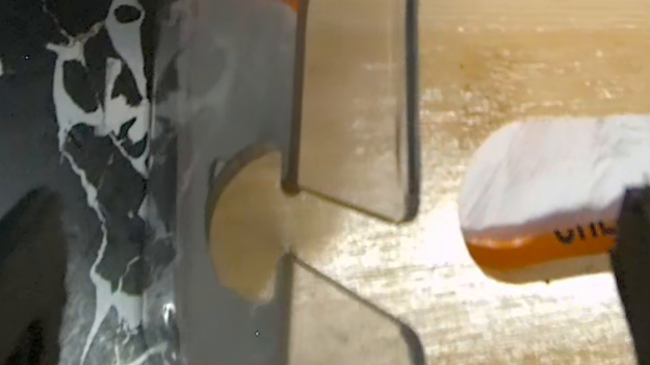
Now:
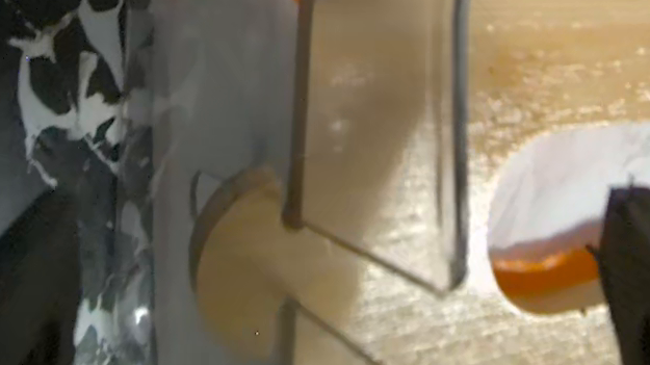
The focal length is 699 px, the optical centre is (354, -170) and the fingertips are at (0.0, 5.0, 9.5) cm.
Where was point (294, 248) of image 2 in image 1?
[292, 209]
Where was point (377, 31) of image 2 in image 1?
[351, 31]
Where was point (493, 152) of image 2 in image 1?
[465, 137]
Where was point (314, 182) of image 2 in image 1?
[307, 155]
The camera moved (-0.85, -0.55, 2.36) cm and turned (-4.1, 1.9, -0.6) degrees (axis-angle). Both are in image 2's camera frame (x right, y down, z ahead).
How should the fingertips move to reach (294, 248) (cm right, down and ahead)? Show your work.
Match in image 1: (292, 209)
Lens distortion: small
Corrected for the turn = (292, 209) rotated by (4.1, -1.9, 0.6) degrees = (268, 147)
Shift in y = 147 - 248 = -101 px
Pixels from centre = 147 - (-170) = 317 px
Depth = (focal length · move down - pixels from centre · move ahead) / shift = (699 · (-0.55) - 317 · 2.36) / (-101) = (-384.45 - 748.12) / (-101) = -1132.57 / (-101) = 11.2 cm
Right of the camera ≈ -0.9 cm
Down from the camera ≈ 6.3 cm
Offset = (right, down, depth) - fingertips = (-0.9, 6.3, 11.2) - (0.0, 5.0, 9.5) = (-0.9, 1.3, 1.7) cm
Would closing now pinch that exact spot? no
